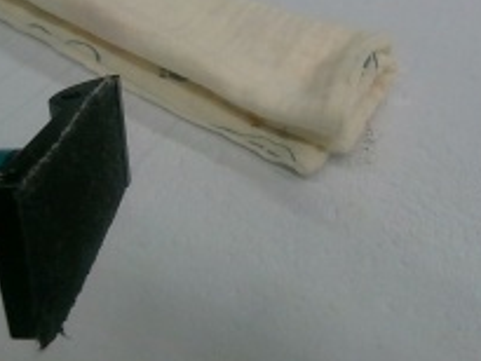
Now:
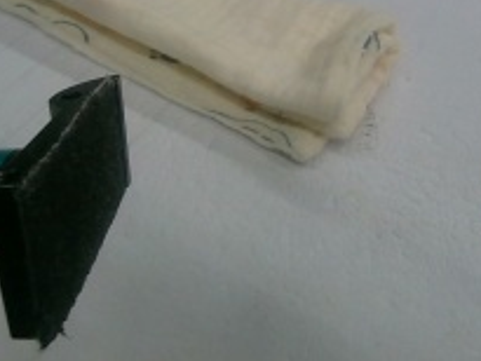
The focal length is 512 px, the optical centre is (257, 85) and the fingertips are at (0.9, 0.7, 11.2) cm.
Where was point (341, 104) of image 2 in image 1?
[342, 119]
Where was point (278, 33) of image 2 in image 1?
[282, 53]
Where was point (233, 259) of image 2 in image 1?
[241, 266]
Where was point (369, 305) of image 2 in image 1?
[370, 310]
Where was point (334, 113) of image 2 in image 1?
[336, 128]
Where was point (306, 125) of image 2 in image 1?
[309, 140]
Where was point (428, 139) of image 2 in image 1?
[424, 154]
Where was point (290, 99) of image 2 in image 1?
[295, 115]
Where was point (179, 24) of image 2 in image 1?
[188, 45]
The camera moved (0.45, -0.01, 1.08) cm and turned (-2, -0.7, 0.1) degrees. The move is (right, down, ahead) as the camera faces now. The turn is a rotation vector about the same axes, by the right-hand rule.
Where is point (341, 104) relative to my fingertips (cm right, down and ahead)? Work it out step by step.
Same point in image 1: (342, 119)
Lens distortion: small
With the camera's turn undone = (342, 119) rotated by (2, 0.7, -0.1) degrees = (348, 101)
Disparity in x = 348 − 341 = 7 px, too small to triangulate
Depth ≈ 17.0 cm
Right of the camera = (x − centre x) × depth ÷ focal length = (341 − 257) × 17.0 ÷ 512 = 2.8 cm
Down from the camera = (y − centre y) × depth ÷ focal length = (104 − 85) × 17.0 ÷ 512 = 0.6 cm
From the fingertips = (right, down, depth) − fingertips = (2.8, 0.6, 17.0) − (0.9, 0.7, 11.2) = (1.9, -0.1, 5.8) cm
Between the fingers? no
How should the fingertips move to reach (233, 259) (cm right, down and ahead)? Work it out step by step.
Same point in image 1: (241, 266)
Lens distortion: small
With the camera's turn undone = (241, 266) rotated by (2, 0.7, -0.1) degrees = (248, 246)
Disparity in x = 248 − 233 = 15 px
Pixels from centre = 248 − 257 = -9 px
Depth = (focal length × move right − pixels from centre × move ahead) ÷ disparity = (512 × 0.45 − (-9) × 1.08) ÷ 15 = (230.4 − (-9.72)) ÷ 15 = 240.12 ÷ 15 = 16.0 cm
Right of the camera = (x − centre x) × depth ÷ focal length = (233 − 257) × 16.0 ÷ 512 = -0.8 cm
Down from the camera = (y − centre y) × depth ÷ focal length = (259 − 85) × 16.0 ÷ 512 = 5.4 cm
From the fingertips = (right, down, depth) − fingertips = (-0.8, 5.4, 16.0) − (0.9, 0.7, 11.2) = (-1.7, 4.7, 4.8) cm
Between the fingers? no
